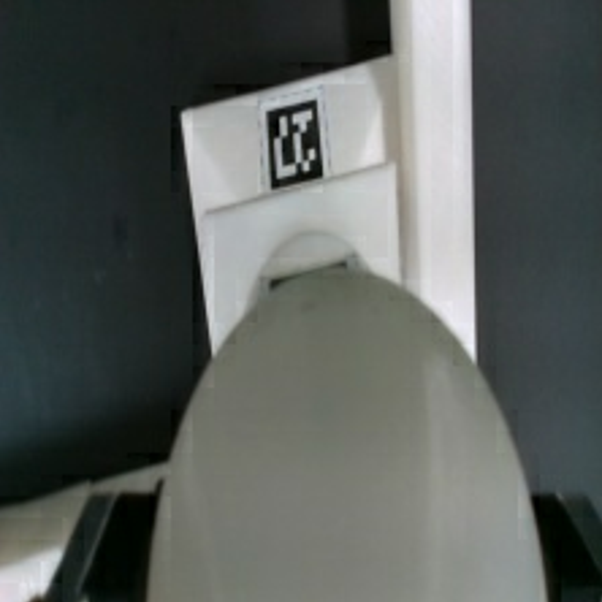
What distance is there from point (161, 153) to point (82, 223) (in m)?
0.039

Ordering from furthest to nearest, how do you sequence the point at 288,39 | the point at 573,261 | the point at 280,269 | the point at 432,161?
1. the point at 573,261
2. the point at 288,39
3. the point at 432,161
4. the point at 280,269

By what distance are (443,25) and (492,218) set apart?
0.066m

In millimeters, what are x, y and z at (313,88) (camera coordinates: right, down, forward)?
(5, -48, 170)

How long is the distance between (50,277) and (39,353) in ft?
0.070

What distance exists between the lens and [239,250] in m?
0.126

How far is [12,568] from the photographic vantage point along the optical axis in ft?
0.587

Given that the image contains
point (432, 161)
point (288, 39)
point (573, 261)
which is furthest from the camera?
point (573, 261)

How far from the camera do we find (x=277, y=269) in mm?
123

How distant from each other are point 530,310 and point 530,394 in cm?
2.4

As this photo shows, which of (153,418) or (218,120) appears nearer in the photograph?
(218,120)

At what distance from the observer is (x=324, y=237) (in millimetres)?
125

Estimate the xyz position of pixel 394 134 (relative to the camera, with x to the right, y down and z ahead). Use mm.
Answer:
(38, -38, 172)

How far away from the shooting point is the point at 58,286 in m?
0.190

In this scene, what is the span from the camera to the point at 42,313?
0.192 m

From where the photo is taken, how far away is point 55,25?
6.80 inches

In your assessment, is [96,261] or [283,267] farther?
[96,261]

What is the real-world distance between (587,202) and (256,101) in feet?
0.492

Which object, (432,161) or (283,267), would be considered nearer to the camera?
(283,267)

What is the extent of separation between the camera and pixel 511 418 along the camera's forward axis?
209 mm

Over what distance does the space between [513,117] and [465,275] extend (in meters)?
0.053

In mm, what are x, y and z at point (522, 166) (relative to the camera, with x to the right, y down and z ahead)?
(98, -33, 189)

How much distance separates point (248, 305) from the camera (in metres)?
0.128
